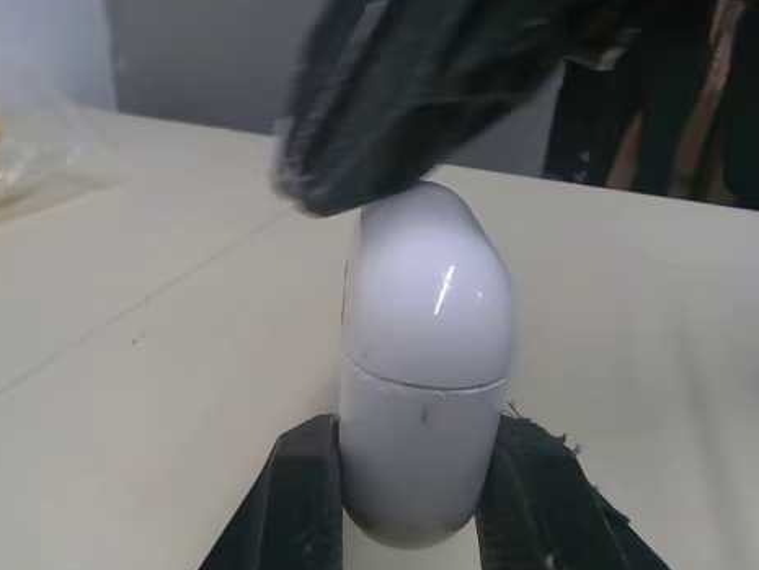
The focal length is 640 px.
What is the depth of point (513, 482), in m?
0.071
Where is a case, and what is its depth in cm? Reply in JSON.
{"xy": [423, 387], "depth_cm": 7.0}
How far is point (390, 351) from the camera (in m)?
0.070
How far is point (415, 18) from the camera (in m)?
0.074
